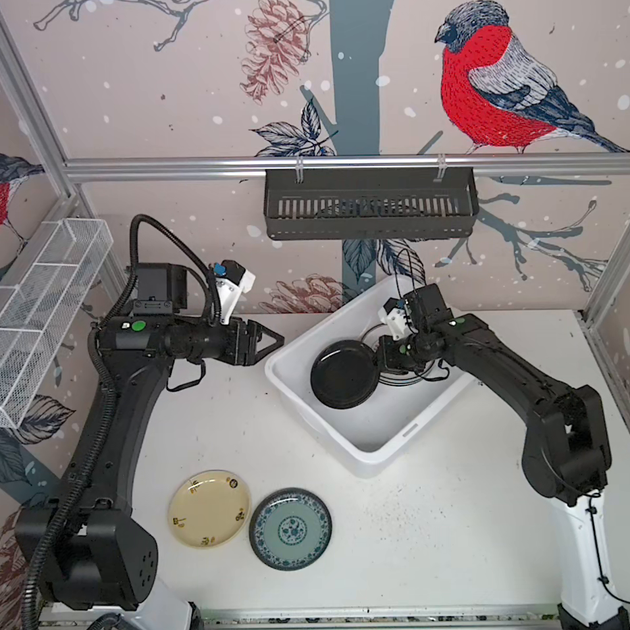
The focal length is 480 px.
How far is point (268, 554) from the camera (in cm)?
85.3
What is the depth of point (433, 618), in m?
0.812
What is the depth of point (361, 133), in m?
0.936
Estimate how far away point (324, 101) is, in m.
0.885
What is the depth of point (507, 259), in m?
1.151
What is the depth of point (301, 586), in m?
0.832
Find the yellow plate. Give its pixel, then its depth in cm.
(209, 509), 90.7 cm
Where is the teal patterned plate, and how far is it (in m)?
(291, 530), 0.882 m
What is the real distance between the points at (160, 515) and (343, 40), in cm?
91.3
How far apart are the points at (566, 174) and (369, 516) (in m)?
0.795
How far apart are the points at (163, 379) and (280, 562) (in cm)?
44.8
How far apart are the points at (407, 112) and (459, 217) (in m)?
0.220
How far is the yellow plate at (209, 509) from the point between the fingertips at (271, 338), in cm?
37.0
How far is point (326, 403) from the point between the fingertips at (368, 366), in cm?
11.4
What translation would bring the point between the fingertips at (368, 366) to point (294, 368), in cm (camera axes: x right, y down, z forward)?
-15.3, 0.4, 1.5
